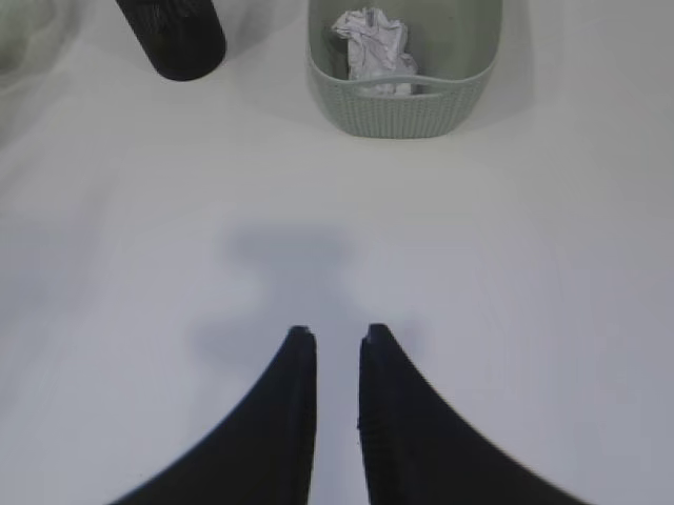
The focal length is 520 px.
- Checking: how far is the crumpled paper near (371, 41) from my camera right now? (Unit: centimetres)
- 45.4 cm
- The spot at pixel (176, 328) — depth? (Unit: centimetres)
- 42.0 cm
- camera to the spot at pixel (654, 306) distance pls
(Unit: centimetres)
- 39.3 cm
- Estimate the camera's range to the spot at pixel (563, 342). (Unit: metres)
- 0.389 m
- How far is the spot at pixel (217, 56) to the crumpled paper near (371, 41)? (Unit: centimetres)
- 16.2 cm
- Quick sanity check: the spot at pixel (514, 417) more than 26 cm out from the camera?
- yes
